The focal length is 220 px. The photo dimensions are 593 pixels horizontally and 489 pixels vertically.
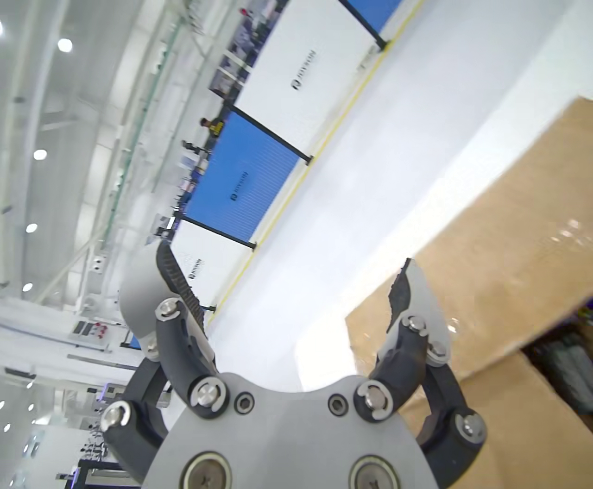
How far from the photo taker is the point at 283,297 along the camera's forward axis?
2082 millimetres

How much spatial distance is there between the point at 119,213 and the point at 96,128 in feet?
6.755

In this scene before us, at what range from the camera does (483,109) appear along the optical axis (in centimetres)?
111.6

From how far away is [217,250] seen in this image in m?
3.216

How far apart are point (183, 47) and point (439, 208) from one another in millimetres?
6797

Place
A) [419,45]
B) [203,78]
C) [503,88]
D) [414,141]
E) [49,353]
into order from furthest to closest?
1. [203,78]
2. [49,353]
3. [419,45]
4. [414,141]
5. [503,88]

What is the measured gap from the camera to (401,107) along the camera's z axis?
1702 millimetres

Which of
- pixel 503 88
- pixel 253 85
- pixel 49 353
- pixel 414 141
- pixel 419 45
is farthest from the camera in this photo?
pixel 49 353

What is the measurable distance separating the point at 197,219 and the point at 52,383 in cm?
375.0

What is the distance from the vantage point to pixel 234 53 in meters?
4.769

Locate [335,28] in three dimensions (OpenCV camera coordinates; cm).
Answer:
(49.5, -226.3, 214.5)

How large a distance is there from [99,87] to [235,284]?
5.747 metres

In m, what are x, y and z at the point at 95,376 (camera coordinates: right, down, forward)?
(-3.157, 2.105, 3.412)

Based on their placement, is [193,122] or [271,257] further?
[193,122]

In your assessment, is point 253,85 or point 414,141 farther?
point 253,85

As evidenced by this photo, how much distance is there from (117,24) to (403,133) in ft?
21.666

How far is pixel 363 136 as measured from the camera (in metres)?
1.985

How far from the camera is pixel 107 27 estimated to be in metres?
4.189

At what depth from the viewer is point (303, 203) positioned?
2478 mm

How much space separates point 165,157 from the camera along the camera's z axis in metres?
5.315

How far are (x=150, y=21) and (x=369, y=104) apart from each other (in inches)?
229.64

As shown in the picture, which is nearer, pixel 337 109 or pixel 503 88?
pixel 503 88

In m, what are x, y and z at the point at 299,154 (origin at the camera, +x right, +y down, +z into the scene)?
(0.149, -1.159, 2.712)
